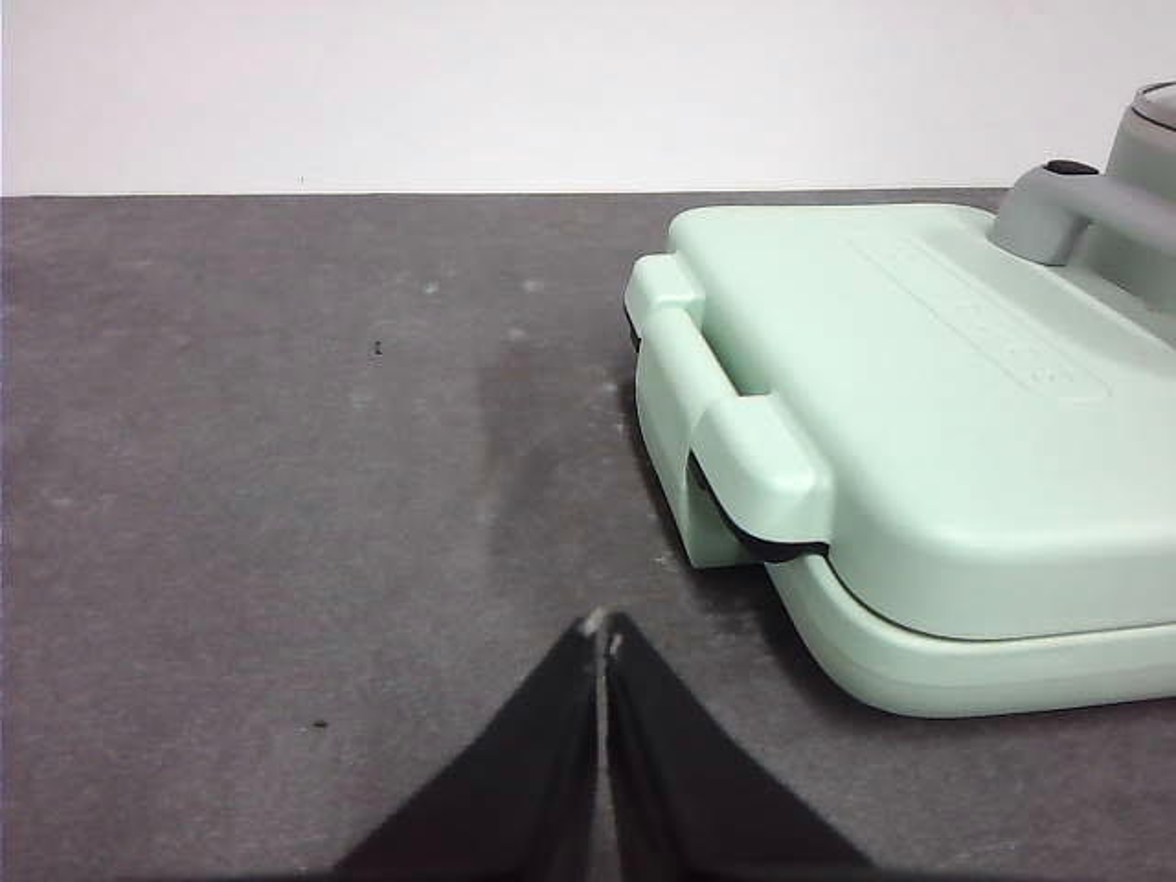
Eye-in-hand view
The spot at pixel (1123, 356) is 3.6in above the tabletop.
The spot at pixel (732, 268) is 3.5in above the tabletop.
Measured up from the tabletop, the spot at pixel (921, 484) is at 3.4in.
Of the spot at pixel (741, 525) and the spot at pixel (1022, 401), the spot at pixel (1022, 401) is higher.
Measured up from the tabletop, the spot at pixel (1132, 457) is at 3.5in.
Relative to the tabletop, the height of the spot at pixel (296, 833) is 0.0in.
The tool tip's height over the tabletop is 4.7in.
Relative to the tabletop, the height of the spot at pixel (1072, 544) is 3.3in.
